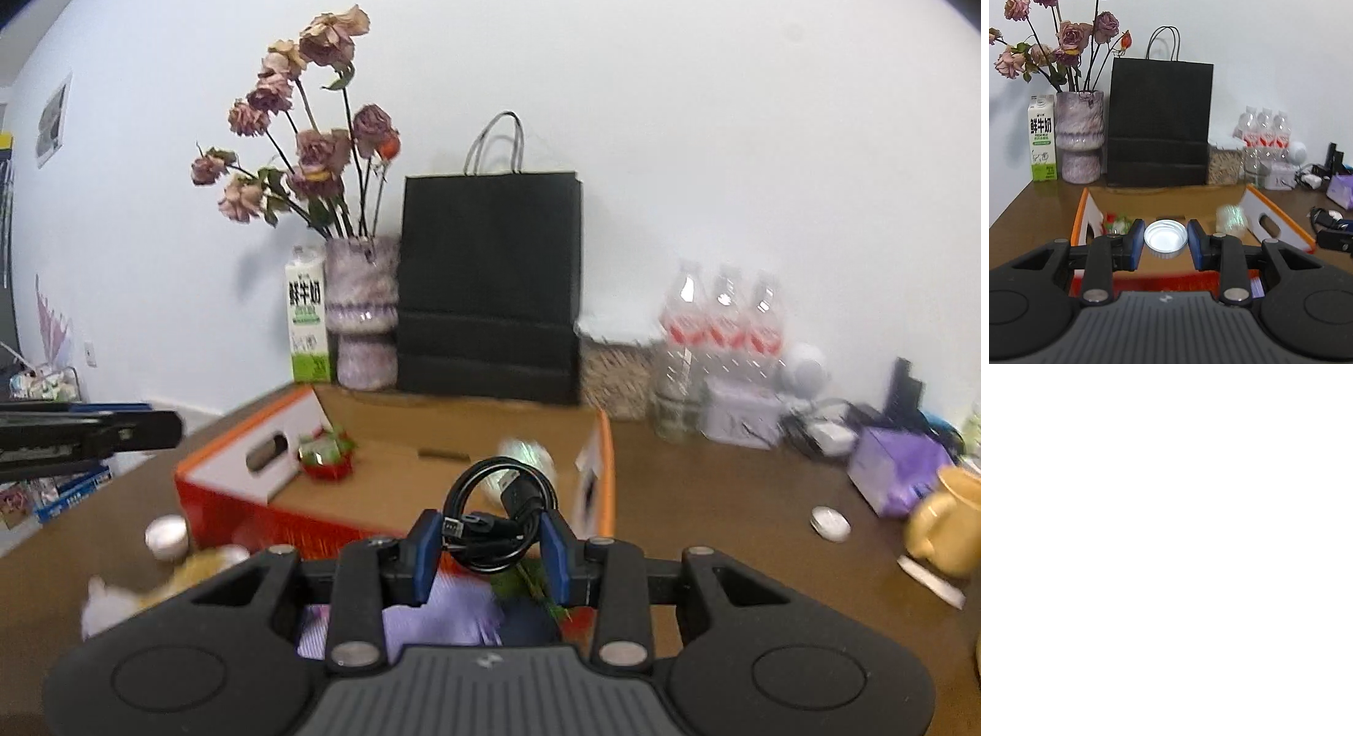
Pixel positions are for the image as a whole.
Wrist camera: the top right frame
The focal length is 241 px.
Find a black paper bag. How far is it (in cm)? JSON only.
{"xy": [1159, 124], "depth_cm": 60.0}
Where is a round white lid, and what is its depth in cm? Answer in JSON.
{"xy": [1166, 238], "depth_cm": 13.3}
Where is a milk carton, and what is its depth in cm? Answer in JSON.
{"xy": [1042, 140], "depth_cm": 58.3}
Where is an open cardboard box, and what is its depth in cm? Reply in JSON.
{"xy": [1282, 217], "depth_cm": 37.2}
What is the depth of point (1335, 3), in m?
0.61
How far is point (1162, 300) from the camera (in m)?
0.06
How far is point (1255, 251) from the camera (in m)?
0.10
